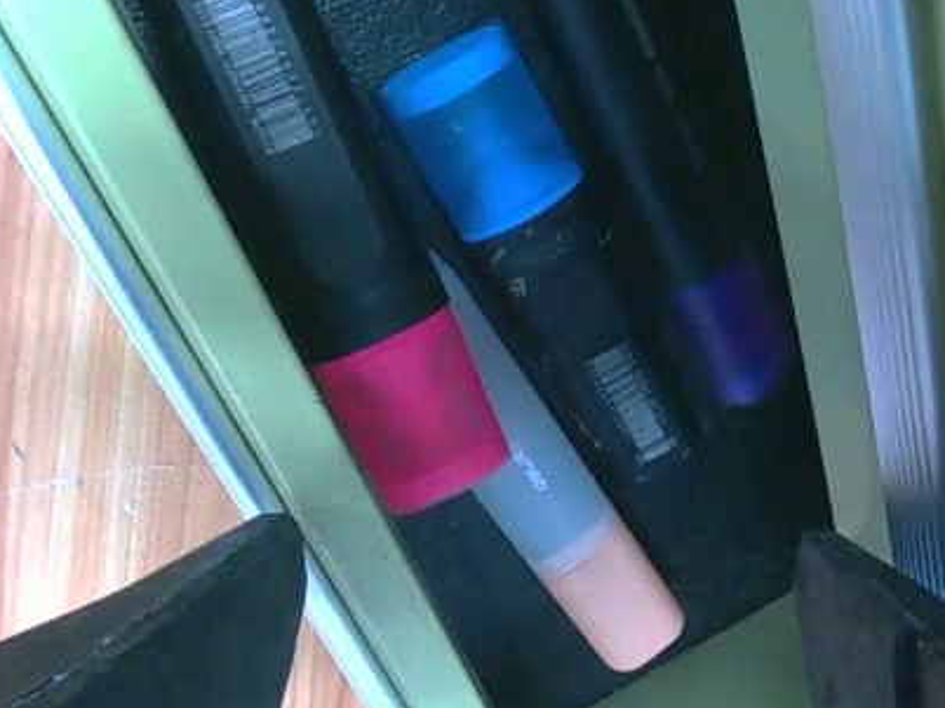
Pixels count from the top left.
> From the camera's view, does putting your hand on the right side of the blue-capped marker at (492, 147) and pushing move the blue-capped marker at (492, 147) toward the purple-ended marker at (666, 194)?
no
> Which side of centre, right or left, is the only one the purple-ended marker at (666, 194) is present in?
right
> Would the pink cap at (313, 217) appear on the right or left if this photo were shown mirrored?
right
